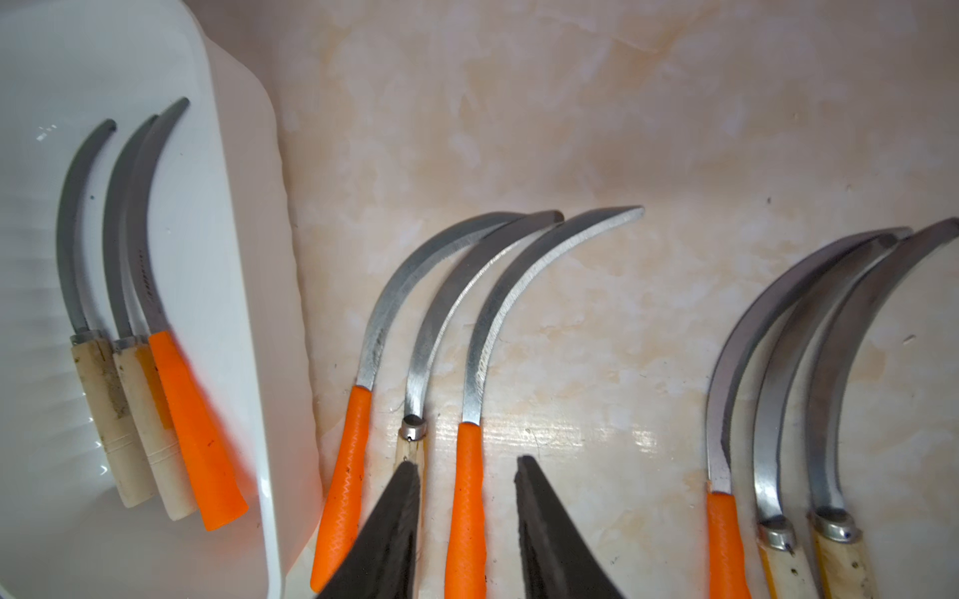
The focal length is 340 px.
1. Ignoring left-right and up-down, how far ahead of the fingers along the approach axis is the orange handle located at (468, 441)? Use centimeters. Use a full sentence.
Along the tool axis, the orange handle located at (468, 441) sits beyond the tool tip by 9.9 cm.
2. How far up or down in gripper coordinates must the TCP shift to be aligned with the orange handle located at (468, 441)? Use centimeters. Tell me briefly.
It's 9.9 cm down.
